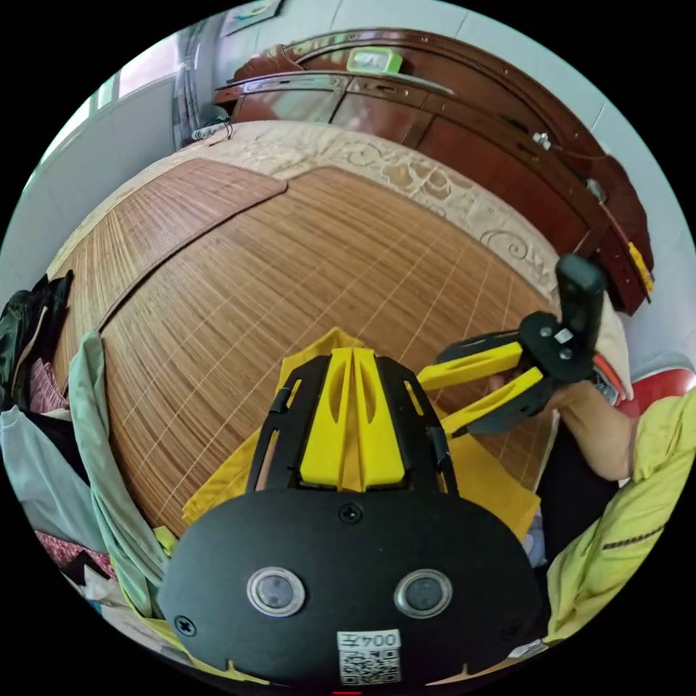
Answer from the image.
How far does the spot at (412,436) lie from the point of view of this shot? About 7.3 cm.
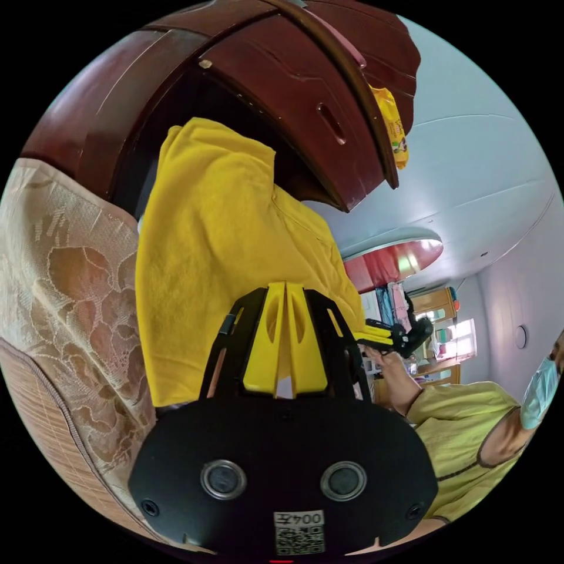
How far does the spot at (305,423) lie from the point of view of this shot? About 4.3 cm.
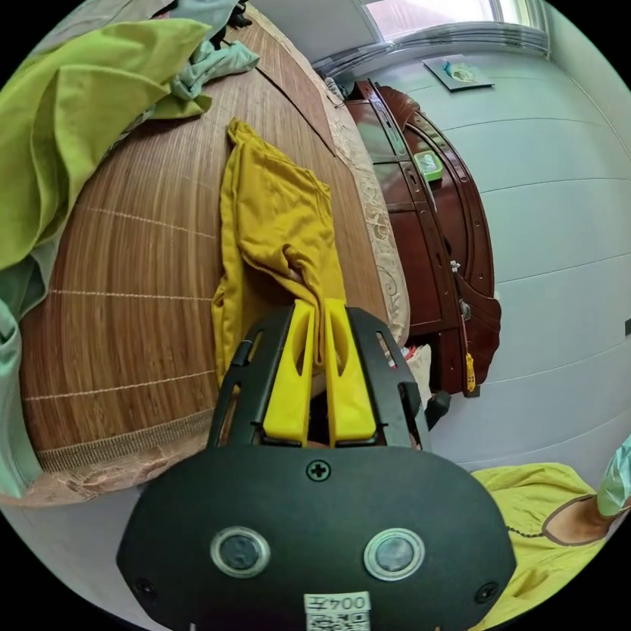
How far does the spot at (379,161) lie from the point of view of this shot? About 109.8 cm.
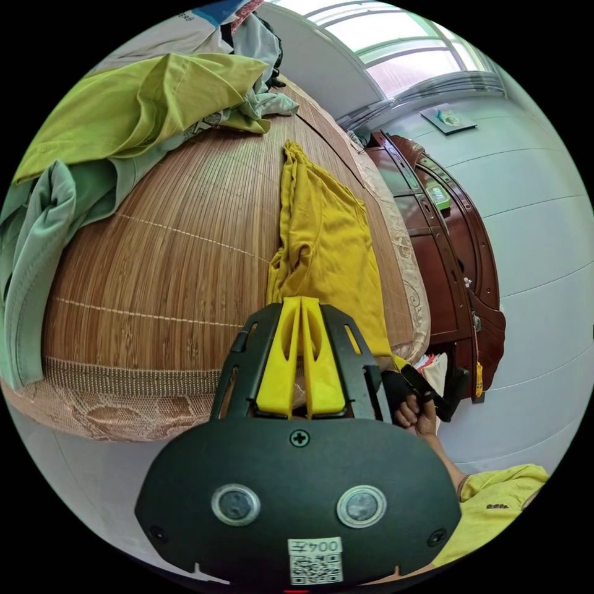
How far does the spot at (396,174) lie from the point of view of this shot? About 109.4 cm.
